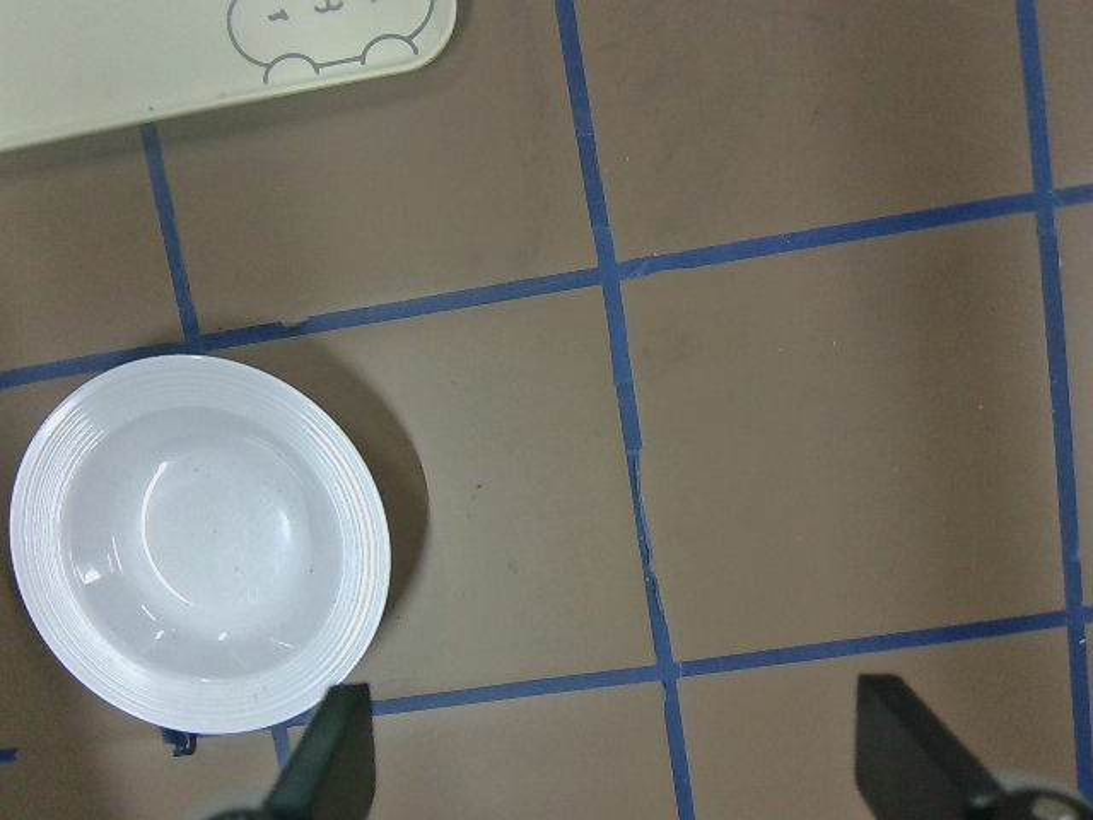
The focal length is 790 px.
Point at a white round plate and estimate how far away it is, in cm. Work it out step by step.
Position in the image: (202, 550)
Edge pixels: (12, 544), (388, 544)
Apparent size = 388 - 12 = 376 px
True size ≈ 22.2 cm
Depth = focal length · true size / apparent size = 790 · 22.2 / 376 = 46.6 cm
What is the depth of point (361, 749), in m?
0.139
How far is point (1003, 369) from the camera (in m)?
0.443
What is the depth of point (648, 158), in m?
0.437
